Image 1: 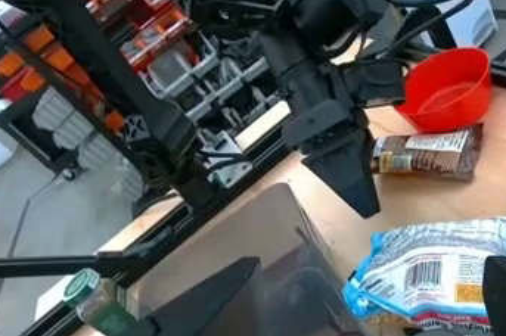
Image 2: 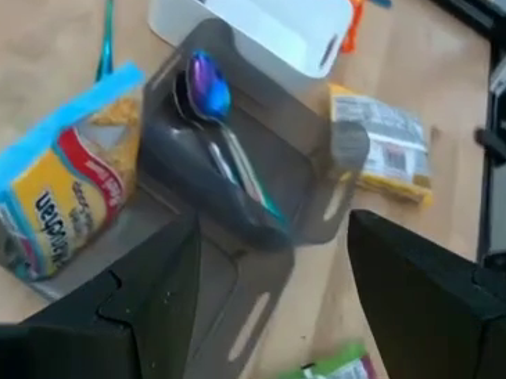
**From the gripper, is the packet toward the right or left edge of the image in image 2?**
left

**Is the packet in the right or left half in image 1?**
right

